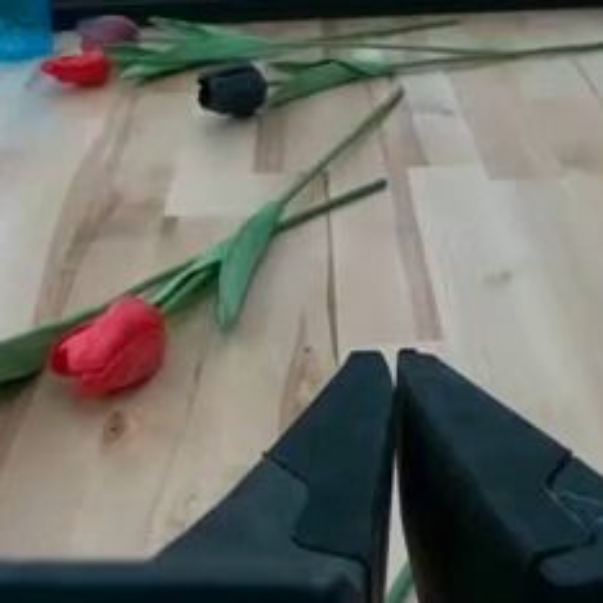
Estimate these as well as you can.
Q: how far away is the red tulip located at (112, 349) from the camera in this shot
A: That's 31.5 cm.
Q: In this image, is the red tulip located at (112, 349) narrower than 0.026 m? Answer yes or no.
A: No.
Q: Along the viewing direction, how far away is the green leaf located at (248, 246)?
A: 40.0 cm from the camera.
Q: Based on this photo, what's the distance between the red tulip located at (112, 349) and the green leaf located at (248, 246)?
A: 10.3 cm
